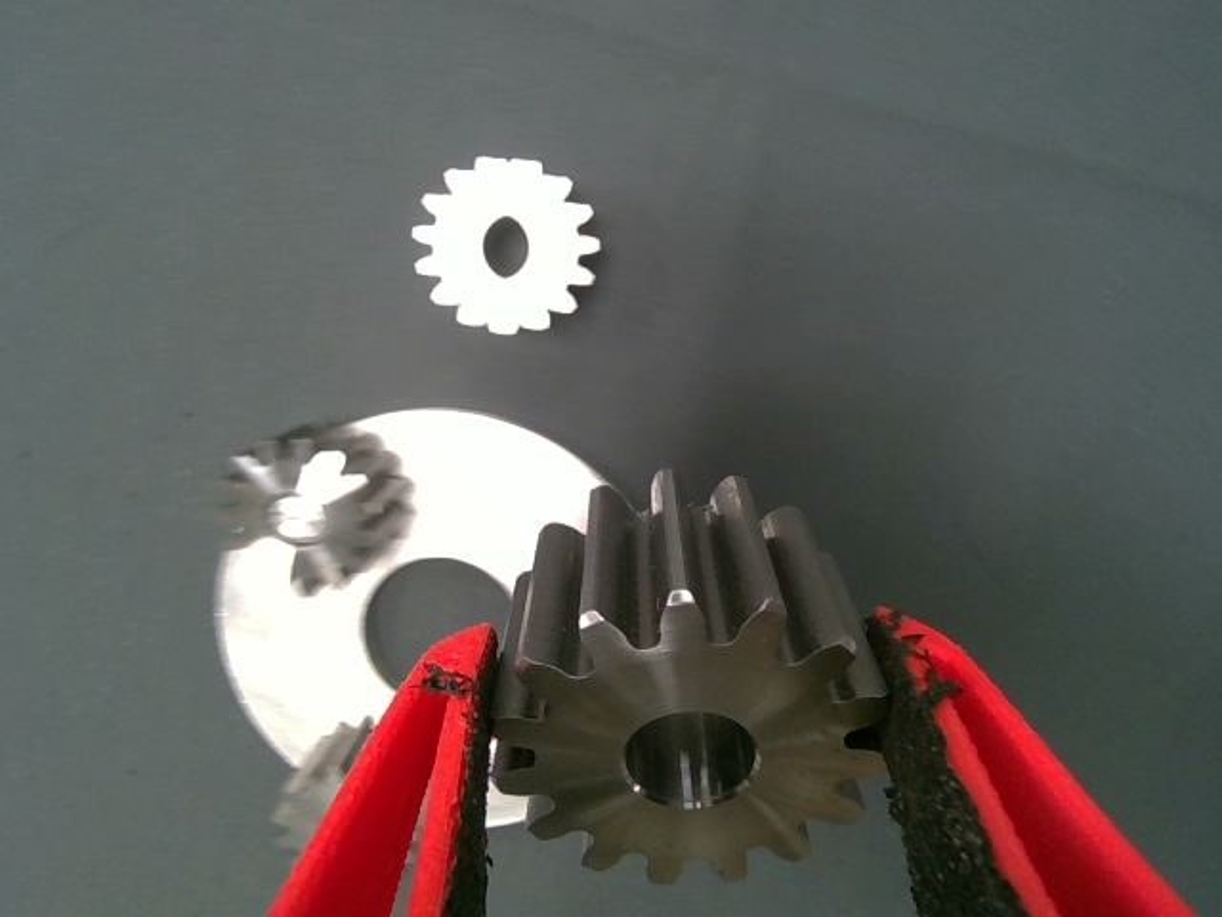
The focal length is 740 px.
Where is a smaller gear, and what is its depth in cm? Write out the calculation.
Position in the image: (329, 491)
Edge pixels: (231, 511), (407, 511)
Apparent size = 407 − 231 = 176 px
Actual size ≈ 4.8 cm
Distance = focal length × actual size / apparent size = 740 × 4.8 / 176 = 20.2 cm
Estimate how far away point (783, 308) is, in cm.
19.9
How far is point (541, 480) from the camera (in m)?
0.21
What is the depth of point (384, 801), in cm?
6.8
